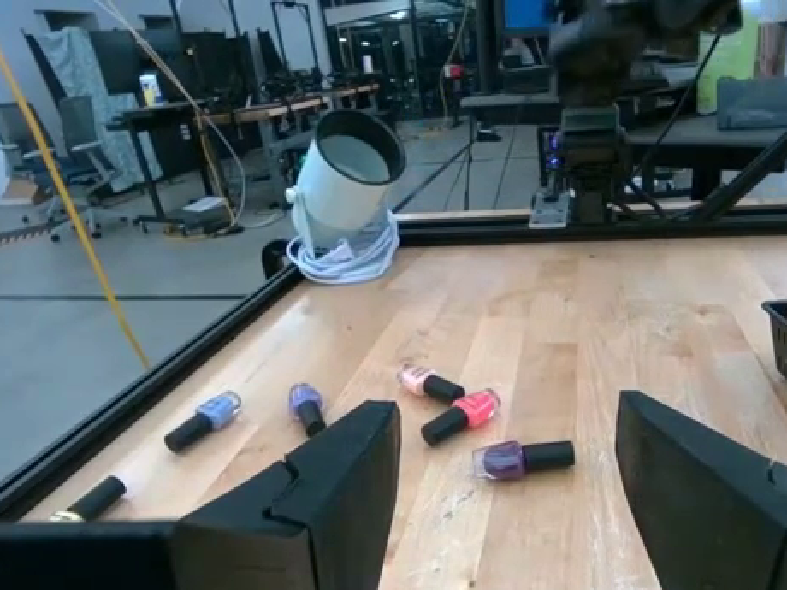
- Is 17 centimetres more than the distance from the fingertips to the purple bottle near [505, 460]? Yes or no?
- No.
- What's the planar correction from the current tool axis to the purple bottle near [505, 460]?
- 2.1 centimetres to the right; 14.7 centimetres down.
